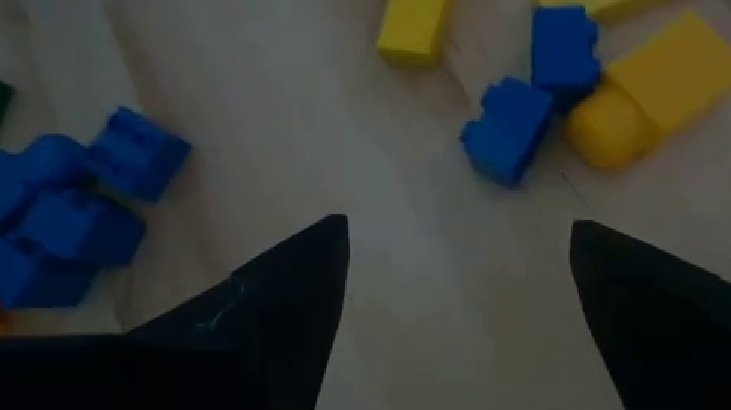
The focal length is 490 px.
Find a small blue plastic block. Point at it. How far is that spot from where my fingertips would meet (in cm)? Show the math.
Where the fingertips would meet: at (467, 233), depth ≈ 10.9 cm
Small blue plastic block: at (134, 154), depth ≈ 21.6 cm
Forward = object depth - fingertip depth = 21.6 - 10.9 = 10.7 cm
Right of the fingertips ≈ -13.7 cm
Down from the fingertips ≈ -1.6 cm
Straight-line distance = √(forward² + right² + down²) = √(10.7² + (-13.7)² + (-1.6)²) = 17.5 cm
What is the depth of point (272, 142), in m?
0.227
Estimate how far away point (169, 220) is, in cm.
22.7
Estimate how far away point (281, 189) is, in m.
0.220
